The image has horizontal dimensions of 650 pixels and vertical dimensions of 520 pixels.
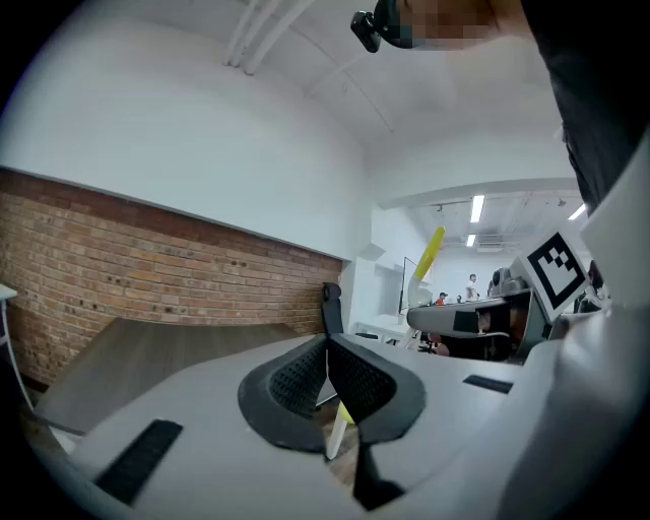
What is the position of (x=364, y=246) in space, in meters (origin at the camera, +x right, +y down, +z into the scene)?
(0.390, -0.112, 1.589)

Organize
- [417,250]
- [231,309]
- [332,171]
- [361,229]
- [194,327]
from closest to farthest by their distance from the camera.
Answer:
[194,327] < [231,309] < [332,171] < [361,229] < [417,250]

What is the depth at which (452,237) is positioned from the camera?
4.039m

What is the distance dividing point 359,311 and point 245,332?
1.181 metres

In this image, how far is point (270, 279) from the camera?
1.146 m

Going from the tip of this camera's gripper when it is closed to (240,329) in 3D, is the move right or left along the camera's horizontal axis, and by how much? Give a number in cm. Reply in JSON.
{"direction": "left", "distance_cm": 58.1}

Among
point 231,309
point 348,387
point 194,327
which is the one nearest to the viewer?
point 348,387

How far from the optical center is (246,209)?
88.9 centimetres

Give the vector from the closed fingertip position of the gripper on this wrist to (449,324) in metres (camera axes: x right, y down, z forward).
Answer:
(0.111, 0.012, 0.009)

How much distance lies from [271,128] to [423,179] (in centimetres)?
150.7

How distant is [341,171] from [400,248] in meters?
1.732

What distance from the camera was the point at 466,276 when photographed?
143.36 inches

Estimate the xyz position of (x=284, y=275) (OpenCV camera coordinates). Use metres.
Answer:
(-0.347, 0.156, 1.235)

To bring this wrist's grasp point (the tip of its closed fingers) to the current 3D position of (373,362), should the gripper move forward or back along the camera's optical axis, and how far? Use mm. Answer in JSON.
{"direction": "back", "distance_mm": 40}

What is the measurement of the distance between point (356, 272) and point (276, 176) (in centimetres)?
119.3

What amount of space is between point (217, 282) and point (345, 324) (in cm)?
124.7

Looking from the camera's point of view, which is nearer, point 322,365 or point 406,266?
point 322,365

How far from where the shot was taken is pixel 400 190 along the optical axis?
4.972 feet

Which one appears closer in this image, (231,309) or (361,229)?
(231,309)

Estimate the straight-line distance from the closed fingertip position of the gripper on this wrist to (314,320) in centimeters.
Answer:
146.0

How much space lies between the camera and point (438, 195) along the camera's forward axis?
4.340 feet

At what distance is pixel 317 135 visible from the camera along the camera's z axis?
1324 mm

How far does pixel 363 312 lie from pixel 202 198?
178.0cm

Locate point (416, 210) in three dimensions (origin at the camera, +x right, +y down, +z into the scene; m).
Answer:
(2.122, -1.093, 3.255)

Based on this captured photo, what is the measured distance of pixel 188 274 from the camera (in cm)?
74.2

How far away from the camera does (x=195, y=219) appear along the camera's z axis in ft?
2.537

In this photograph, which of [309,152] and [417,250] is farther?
[417,250]
